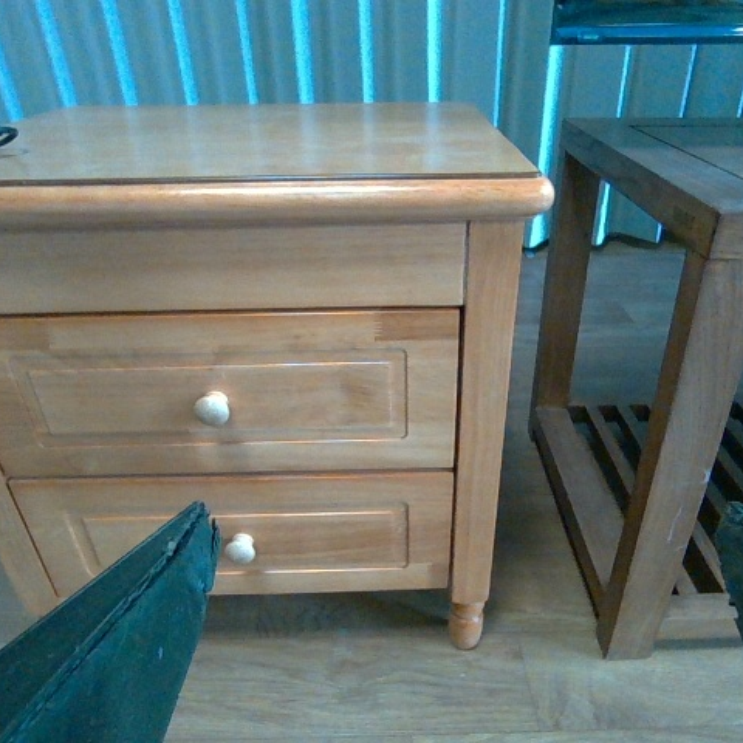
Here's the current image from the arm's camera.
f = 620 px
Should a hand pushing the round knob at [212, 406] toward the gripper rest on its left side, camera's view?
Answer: yes
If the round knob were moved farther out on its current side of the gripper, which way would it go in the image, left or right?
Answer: left
